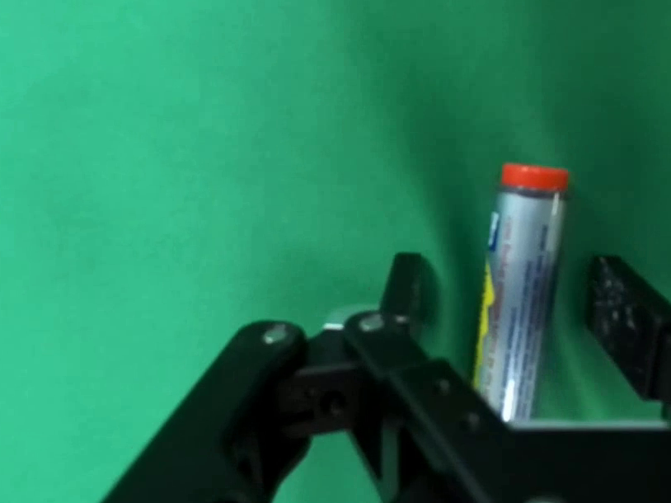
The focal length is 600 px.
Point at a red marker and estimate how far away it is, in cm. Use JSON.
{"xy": [526, 251], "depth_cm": 15.5}
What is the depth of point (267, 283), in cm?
16.7
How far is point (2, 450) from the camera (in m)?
0.172
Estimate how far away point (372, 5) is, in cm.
15.6
